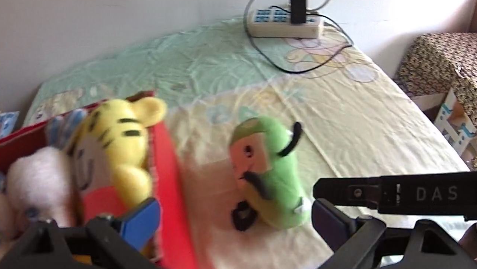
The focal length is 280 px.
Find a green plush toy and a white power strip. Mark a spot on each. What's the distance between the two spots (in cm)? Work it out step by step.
Green plush toy: pixel (270, 170), depth ≈ 27.9 cm
White power strip: pixel (284, 23), depth ≈ 56.8 cm
Gap in the image plane ≈ 28.6 cm
Depth gap = 56.8 − 27.9 = 28.9 cm
Straight-line distance = √(gap in the image plane² + depth gap²) = √(28.6² + 28.9²) = 40.7 cm
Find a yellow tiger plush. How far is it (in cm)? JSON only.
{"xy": [121, 144], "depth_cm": 21.3}
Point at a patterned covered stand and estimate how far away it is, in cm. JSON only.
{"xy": [466, 77], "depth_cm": 64.5}
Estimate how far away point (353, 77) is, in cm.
47.2
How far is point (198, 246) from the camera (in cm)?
29.6
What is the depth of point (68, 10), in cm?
52.9
